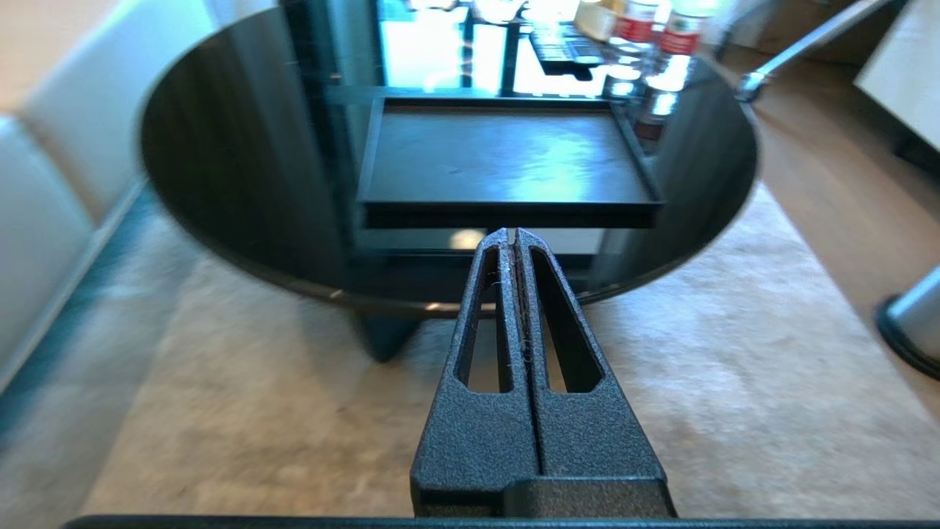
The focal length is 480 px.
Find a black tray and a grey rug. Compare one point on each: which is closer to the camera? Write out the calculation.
Black tray: pixel (514, 160), depth ≈ 63.8 cm
Grey rug: pixel (200, 401), depth ≈ 86.8 cm
Compare the depths: 63.8 < 86.8
Closer: black tray
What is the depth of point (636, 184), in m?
0.61
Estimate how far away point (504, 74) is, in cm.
81.5
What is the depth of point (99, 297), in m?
1.03
